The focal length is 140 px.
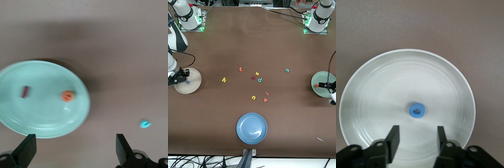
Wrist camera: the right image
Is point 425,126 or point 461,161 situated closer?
point 461,161

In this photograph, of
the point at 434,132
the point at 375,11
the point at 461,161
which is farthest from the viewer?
the point at 434,132

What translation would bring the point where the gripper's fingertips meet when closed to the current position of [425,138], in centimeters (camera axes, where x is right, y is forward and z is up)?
(1.1, 6.3, -3.1)

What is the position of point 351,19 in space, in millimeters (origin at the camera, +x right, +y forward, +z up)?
(-99, 201, 93)

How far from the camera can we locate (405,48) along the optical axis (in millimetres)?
209

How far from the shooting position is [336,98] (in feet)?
0.72

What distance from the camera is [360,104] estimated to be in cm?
21.1

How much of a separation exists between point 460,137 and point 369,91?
0.526ft

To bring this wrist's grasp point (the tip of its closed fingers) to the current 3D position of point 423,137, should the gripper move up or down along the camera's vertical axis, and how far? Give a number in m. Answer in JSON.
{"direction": "down", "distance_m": 0.030}

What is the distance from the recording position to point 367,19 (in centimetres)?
20.1

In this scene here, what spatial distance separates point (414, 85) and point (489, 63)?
0.421ft

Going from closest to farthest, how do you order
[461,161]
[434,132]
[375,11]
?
[461,161], [375,11], [434,132]

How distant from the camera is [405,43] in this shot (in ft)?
0.68

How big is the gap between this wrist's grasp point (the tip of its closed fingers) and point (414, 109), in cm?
5.5

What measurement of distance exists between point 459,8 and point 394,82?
149 millimetres

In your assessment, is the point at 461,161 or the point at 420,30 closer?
the point at 461,161

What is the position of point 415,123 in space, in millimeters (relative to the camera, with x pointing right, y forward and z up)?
(-8, 222, -64)

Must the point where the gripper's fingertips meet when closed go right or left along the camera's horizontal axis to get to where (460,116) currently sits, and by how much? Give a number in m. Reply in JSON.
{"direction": "right", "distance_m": 0.066}

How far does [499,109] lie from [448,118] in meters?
0.09

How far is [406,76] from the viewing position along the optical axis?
209mm

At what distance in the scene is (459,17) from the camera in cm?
20.3

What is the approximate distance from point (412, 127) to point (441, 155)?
0.13 metres

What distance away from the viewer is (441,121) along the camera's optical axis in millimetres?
221

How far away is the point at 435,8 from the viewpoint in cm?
20.0

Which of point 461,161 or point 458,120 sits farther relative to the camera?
point 458,120

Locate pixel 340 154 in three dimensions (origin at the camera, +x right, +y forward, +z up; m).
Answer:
(-0.061, 0.106, -0.054)

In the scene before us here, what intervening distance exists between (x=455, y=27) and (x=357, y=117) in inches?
8.04
